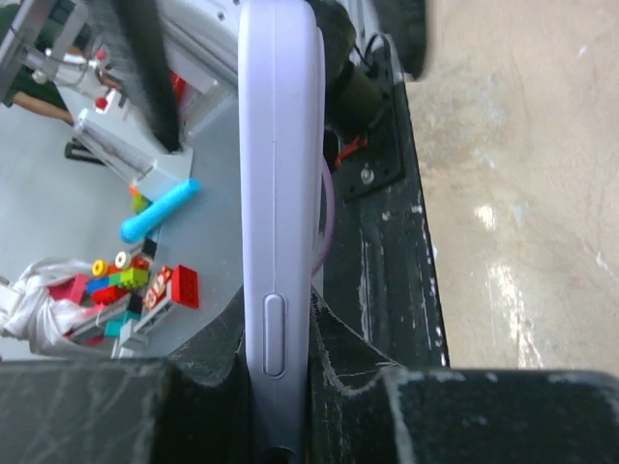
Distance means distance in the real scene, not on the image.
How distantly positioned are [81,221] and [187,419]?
9.056ft

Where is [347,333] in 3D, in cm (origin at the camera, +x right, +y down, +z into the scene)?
(0.9, 2.3, 9.6)

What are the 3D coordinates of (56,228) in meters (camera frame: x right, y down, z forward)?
(-1.459, -0.020, 2.324)

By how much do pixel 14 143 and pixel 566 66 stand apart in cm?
278.8

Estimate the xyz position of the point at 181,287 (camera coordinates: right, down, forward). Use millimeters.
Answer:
(-172, 74, 551)

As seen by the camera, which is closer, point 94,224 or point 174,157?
point 174,157

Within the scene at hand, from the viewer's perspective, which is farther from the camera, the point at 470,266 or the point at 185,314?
the point at 185,314

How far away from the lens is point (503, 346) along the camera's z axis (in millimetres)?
276

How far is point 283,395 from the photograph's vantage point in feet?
0.262

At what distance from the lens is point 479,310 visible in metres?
0.297

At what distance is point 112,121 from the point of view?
0.711 meters

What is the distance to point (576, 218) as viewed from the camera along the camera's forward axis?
0.914 feet

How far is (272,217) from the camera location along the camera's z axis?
0.224ft

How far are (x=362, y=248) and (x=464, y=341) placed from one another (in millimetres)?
127

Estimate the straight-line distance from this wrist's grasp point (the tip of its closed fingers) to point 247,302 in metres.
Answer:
0.075

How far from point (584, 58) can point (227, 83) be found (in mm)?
559

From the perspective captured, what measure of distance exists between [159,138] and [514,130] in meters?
0.318

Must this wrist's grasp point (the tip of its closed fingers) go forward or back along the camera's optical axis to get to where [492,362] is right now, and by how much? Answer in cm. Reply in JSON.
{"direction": "forward", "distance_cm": 12.9}

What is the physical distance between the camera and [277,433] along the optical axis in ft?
0.271

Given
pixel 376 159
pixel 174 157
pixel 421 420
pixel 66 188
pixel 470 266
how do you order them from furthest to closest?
pixel 66 188 → pixel 174 157 → pixel 376 159 → pixel 470 266 → pixel 421 420

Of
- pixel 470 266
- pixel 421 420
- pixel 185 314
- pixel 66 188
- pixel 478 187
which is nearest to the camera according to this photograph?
pixel 421 420

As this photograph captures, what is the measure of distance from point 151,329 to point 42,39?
0.804 meters

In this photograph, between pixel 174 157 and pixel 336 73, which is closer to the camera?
pixel 336 73

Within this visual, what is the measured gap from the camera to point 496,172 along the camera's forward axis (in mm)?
334

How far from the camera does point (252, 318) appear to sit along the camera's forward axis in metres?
0.074

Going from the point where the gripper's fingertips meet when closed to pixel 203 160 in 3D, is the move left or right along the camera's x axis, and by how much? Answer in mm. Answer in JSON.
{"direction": "left", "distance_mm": 180}

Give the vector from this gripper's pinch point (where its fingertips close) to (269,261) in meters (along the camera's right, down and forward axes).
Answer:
(0.004, -0.023, -0.077)
